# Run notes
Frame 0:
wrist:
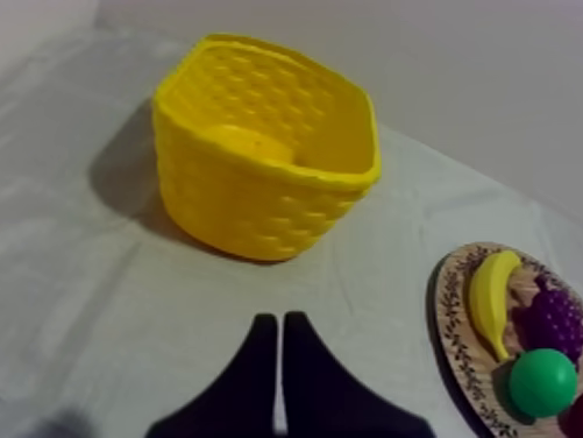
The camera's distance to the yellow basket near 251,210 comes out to 36.2 cm.
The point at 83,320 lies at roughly 30.2 cm from the camera.
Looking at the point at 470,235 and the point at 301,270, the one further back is the point at 470,235.
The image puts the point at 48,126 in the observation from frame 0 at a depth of 45.1 cm.
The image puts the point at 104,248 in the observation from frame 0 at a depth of 35.9 cm.
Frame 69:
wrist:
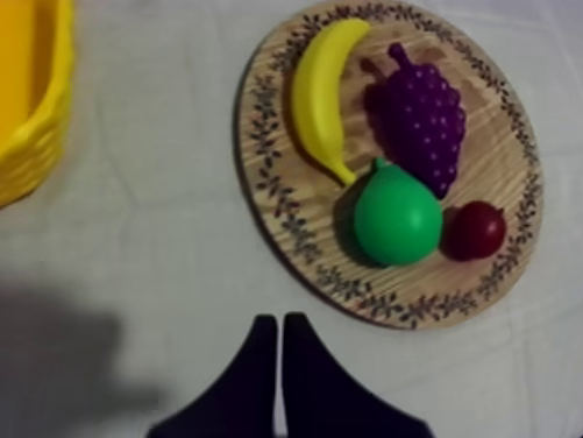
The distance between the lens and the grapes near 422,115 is 37.1 cm.
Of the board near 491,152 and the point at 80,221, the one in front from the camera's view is the point at 80,221.
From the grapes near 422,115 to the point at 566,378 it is 31.7 cm.
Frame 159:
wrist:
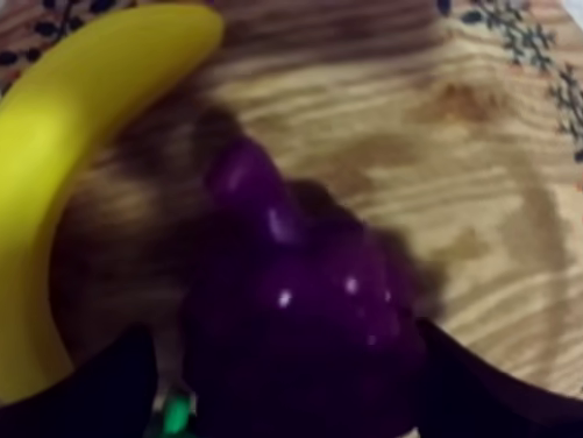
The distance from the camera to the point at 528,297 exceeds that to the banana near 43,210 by 5.2 cm.
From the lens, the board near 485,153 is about 14.5 cm away.
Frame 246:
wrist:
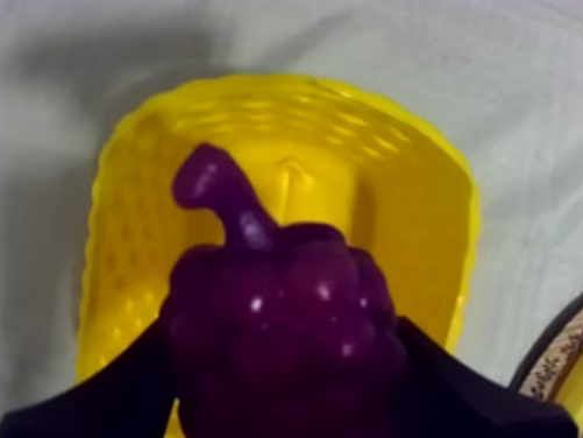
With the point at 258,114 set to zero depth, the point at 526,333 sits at 7.5 cm.
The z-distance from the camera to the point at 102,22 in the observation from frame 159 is 10.4 cm.
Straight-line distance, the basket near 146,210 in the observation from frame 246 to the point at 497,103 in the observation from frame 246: 26.7 cm.
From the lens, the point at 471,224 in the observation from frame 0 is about 58.0 cm away.
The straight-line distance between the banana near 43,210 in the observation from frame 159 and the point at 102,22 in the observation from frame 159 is 5.3 cm.
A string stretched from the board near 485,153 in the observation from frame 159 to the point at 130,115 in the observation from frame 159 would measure 11.5 cm.
